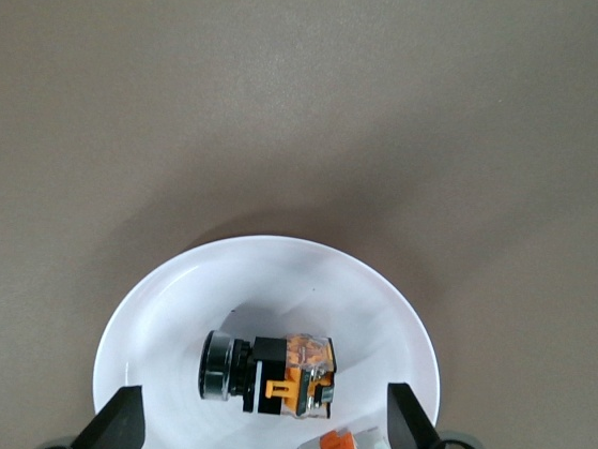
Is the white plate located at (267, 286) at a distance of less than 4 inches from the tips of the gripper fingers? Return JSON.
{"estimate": true}
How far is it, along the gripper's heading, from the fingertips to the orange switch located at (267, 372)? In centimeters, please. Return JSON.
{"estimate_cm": 4.0}
